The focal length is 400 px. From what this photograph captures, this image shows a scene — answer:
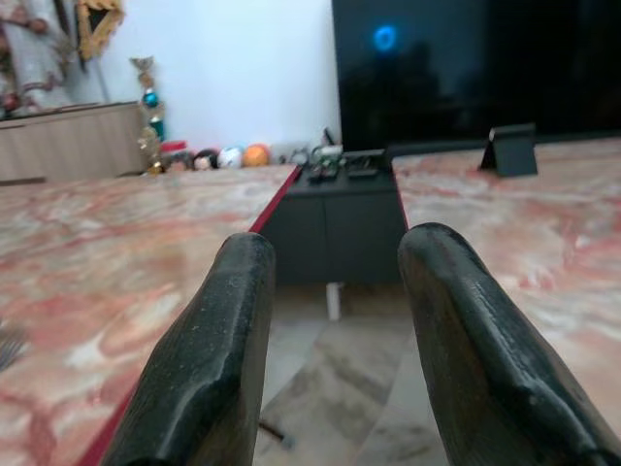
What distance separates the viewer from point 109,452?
52 millimetres

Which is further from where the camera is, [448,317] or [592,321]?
[592,321]

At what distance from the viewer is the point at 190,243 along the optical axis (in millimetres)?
517

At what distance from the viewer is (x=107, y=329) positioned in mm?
345

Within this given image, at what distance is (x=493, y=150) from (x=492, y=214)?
207 mm

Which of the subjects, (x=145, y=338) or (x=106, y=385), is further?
(x=145, y=338)

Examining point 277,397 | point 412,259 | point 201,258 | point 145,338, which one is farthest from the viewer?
point 277,397

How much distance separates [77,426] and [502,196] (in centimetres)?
54.0

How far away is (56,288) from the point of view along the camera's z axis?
0.43 metres

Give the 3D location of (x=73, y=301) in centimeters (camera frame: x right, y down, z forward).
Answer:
(-24.8, 6.8, 40.0)

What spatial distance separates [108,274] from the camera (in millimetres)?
455

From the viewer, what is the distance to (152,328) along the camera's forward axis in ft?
1.11

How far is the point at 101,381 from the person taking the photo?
28.3cm

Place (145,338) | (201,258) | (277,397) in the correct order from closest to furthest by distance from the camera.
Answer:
1. (145,338)
2. (201,258)
3. (277,397)

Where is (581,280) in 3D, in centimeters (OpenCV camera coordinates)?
(22.5, 3.8, 33.1)

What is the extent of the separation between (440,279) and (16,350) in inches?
15.09

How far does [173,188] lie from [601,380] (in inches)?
30.18

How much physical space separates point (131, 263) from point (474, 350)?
482 millimetres

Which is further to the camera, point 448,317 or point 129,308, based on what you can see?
point 129,308

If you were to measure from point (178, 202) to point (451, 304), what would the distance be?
705 mm

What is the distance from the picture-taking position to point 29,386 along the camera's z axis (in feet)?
0.94

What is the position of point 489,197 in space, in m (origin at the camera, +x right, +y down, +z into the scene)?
(0.245, -0.053, 0.552)

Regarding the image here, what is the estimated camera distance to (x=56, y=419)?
0.25 m
